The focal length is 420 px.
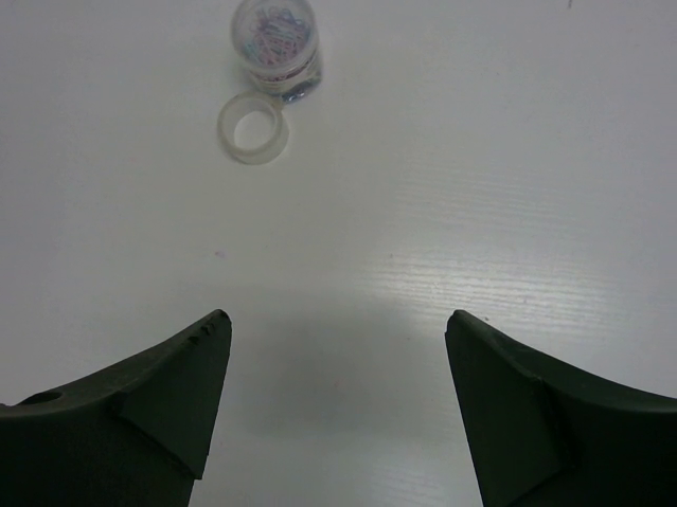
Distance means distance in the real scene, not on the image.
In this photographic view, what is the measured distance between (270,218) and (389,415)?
163 mm

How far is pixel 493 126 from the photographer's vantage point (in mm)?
300

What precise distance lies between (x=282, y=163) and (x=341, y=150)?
0.046 meters

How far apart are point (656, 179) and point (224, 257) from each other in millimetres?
310

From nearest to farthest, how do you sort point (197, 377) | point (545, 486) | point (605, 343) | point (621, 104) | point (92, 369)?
point (545, 486) → point (197, 377) → point (605, 343) → point (621, 104) → point (92, 369)

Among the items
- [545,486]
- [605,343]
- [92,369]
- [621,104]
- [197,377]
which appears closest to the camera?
[545,486]

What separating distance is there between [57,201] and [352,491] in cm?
31.7

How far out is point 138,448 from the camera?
0.267ft

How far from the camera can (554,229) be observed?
0.285 meters

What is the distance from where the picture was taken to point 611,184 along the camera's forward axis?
28.4 cm

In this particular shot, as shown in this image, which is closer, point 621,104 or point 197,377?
point 197,377

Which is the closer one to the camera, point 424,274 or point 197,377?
point 197,377

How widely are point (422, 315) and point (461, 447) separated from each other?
0.295ft

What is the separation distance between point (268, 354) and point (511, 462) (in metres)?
0.225

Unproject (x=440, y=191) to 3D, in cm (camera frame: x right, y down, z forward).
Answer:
(7.3, -4.5, 29.8)

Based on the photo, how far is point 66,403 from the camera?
7.0 centimetres

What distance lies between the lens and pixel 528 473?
3.32 inches

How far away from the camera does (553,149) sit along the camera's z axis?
0.293 m

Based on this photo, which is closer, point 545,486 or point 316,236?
point 545,486

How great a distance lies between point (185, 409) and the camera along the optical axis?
0.105m

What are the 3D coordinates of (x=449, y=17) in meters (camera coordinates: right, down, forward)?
(0.085, -0.181, 0.316)

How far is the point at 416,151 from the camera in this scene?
0.304m

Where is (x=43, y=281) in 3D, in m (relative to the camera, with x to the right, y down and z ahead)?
(-0.233, 0.022, 0.328)
